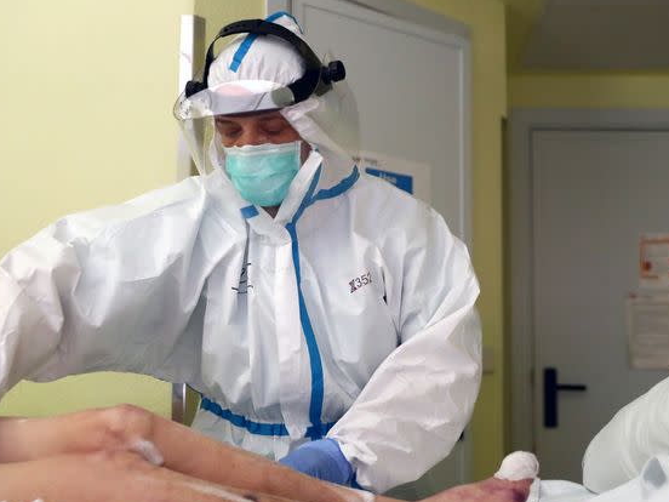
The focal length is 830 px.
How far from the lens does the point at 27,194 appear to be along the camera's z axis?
214cm

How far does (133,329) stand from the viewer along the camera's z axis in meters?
1.61

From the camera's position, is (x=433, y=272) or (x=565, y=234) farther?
(x=565, y=234)

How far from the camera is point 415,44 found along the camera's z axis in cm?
266

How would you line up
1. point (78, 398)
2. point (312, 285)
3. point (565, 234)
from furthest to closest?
point (565, 234), point (78, 398), point (312, 285)

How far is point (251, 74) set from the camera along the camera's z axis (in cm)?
163

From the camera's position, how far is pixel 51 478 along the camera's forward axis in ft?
3.35

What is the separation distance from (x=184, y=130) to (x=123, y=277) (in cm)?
37

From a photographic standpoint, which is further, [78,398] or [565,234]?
[565,234]

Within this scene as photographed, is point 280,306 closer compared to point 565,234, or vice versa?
point 280,306

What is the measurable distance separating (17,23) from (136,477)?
1563mm

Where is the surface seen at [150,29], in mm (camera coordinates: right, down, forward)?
(-466, -561, 2124)

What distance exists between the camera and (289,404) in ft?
5.29

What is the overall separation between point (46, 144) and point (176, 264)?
741 millimetres

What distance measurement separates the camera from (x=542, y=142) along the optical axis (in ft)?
12.2

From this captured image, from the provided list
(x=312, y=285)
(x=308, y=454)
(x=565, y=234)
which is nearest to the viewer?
(x=308, y=454)

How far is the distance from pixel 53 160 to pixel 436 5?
1.38 metres

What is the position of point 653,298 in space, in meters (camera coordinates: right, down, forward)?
(1.38, 0.21, 3.59)

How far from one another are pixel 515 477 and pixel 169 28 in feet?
4.65

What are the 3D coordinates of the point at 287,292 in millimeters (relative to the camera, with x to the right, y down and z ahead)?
(-91, 82, 1625)

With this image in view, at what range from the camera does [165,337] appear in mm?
1685

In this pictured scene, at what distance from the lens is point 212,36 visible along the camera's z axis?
213cm

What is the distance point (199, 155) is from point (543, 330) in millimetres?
2244
